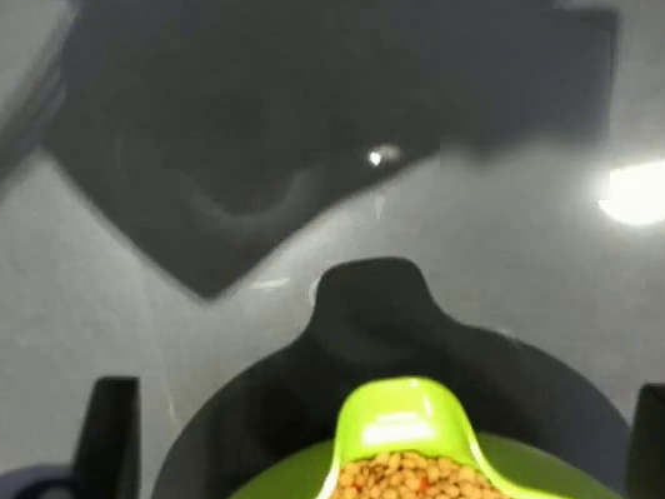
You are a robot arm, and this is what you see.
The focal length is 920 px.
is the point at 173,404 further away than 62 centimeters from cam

No

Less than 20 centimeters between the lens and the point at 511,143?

No

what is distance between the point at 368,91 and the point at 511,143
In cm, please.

5 centimeters

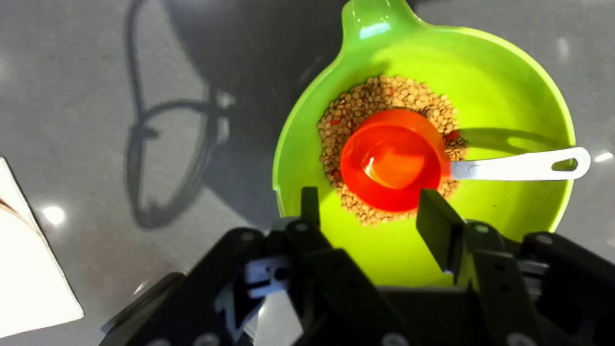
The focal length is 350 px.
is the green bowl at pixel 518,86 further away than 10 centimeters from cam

Yes

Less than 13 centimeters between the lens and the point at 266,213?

No

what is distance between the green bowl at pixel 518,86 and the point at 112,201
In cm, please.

33 centimeters

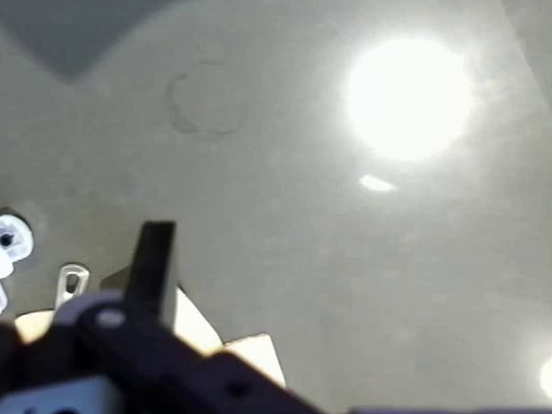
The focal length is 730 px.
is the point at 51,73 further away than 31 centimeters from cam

Yes

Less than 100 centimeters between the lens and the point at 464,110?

Yes

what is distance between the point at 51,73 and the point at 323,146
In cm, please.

19 centimeters

